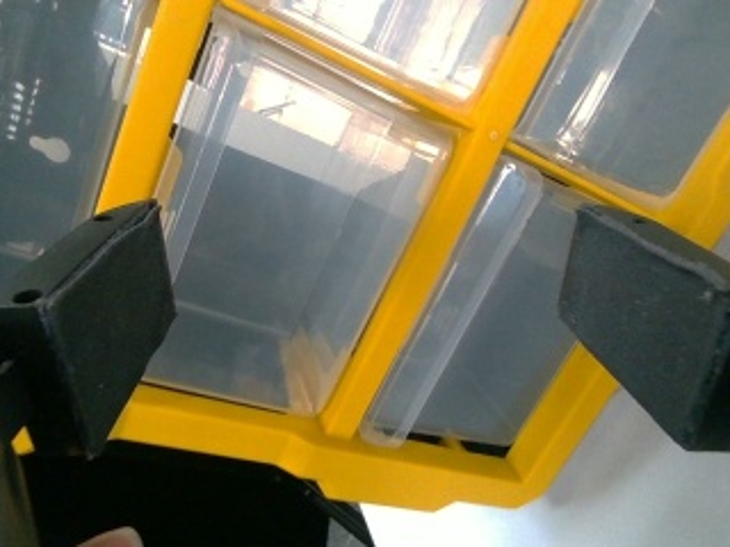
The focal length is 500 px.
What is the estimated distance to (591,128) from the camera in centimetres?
16.7

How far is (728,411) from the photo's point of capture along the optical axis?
0.07 m

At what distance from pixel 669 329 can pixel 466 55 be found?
0.10m

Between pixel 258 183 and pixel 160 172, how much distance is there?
0.090ft

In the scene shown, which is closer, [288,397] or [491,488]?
[288,397]

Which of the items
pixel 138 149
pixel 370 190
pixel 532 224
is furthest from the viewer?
pixel 532 224

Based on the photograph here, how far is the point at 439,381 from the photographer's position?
19.4 cm

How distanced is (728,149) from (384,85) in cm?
13.1

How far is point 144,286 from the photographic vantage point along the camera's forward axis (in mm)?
89

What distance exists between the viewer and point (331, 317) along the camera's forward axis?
16.9 centimetres

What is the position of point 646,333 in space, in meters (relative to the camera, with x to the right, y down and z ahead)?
(0.046, 0.010, 0.084)

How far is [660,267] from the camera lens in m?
0.08

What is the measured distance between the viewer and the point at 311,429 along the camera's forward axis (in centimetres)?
18.0

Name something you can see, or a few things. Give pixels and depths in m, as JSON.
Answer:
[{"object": "yellow organizer", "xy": [425, 229], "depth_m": 0.164}]

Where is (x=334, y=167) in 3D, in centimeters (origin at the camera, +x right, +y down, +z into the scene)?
(-0.9, -3.2, 14.9)

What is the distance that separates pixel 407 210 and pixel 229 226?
2.22 inches

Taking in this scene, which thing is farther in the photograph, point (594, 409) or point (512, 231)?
point (594, 409)

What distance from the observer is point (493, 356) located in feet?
0.65
